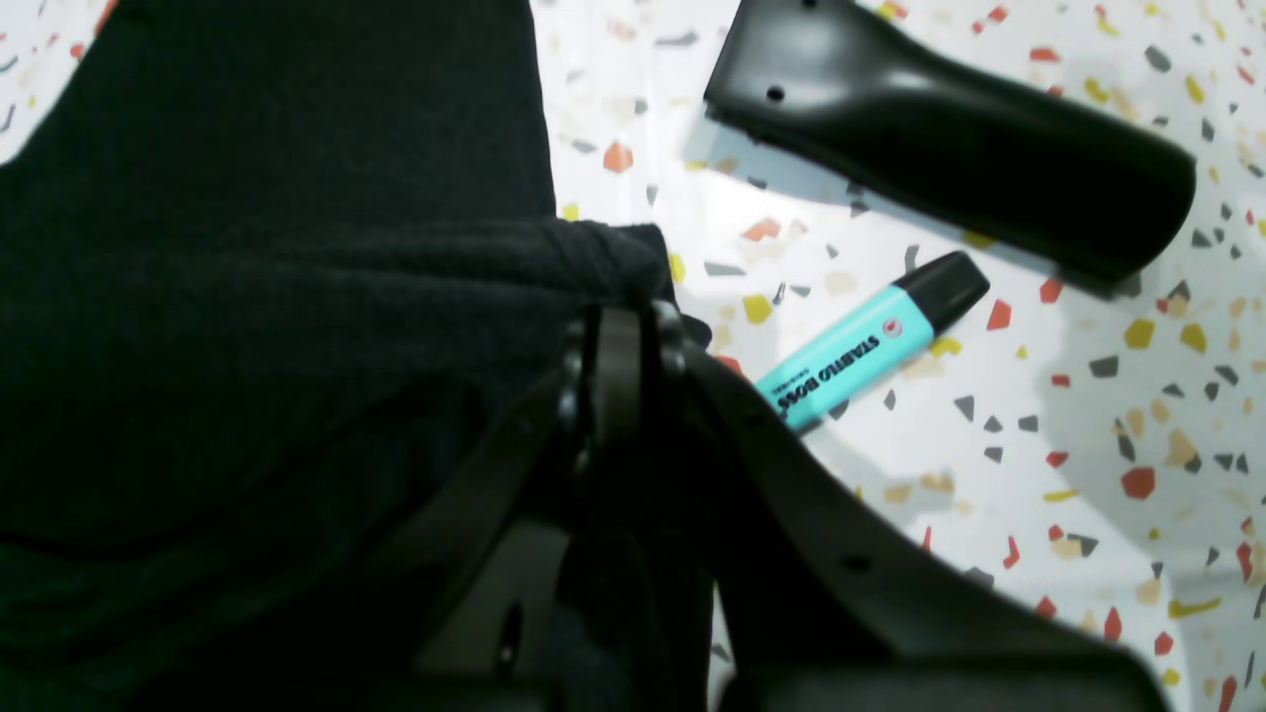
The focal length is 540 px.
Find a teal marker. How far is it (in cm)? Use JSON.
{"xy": [890, 329], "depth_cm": 20.1}
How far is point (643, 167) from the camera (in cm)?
22.3
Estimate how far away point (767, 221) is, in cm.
22.3
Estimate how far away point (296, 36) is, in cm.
22.3
